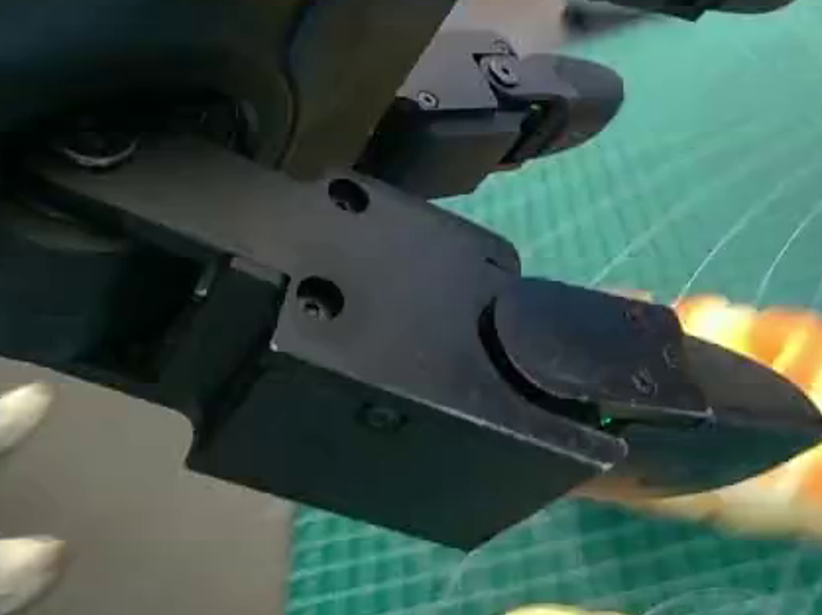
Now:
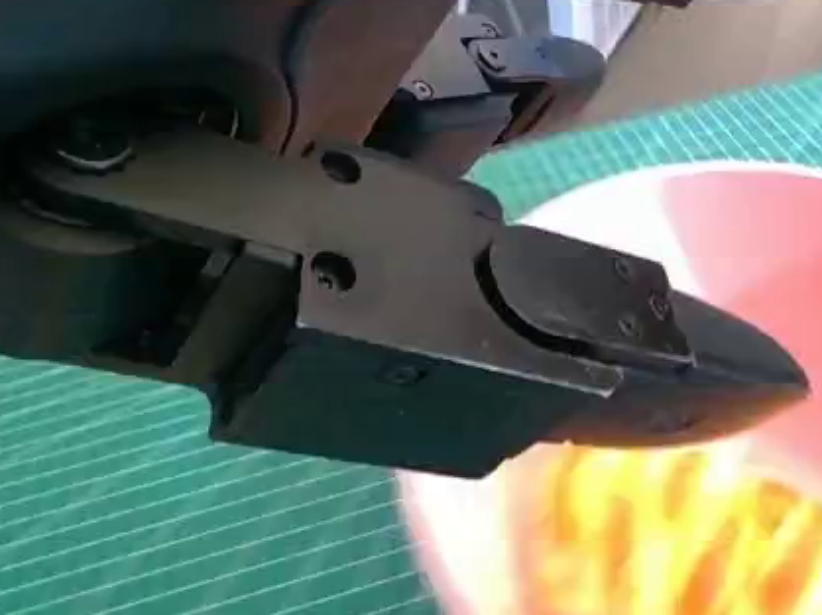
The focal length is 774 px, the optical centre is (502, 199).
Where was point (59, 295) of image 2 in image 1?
on the gripper
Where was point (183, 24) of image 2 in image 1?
on the gripper
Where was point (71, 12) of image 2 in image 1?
on the gripper
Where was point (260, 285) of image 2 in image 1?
on the gripper
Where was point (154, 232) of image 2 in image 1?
on the gripper
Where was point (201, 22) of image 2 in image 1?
on the gripper
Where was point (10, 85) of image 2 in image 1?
on the gripper
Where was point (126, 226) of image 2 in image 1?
on the gripper
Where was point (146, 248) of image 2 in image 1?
on the gripper
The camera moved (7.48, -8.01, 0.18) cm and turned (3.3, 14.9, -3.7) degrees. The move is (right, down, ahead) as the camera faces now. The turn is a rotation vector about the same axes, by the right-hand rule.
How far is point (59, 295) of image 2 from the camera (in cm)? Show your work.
Same point in image 1: it moves with the camera, so can't triangulate
Estimated depth ≈ 6.0 cm
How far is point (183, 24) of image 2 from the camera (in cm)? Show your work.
Same point in image 1: it moves with the camera, so can't triangulate
Estimated depth ≈ 5.9 cm
